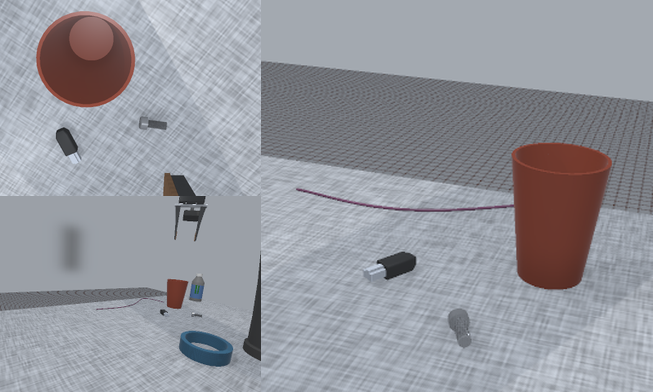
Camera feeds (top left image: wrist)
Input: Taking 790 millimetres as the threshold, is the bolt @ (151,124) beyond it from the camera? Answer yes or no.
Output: no
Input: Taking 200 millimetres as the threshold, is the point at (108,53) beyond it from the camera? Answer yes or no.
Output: yes
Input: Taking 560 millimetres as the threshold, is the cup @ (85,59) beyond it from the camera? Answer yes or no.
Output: no
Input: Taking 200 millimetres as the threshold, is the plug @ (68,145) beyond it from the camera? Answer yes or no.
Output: yes
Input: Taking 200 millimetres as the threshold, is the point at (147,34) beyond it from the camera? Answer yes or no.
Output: yes
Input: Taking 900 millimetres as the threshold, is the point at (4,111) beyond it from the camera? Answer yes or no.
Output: no
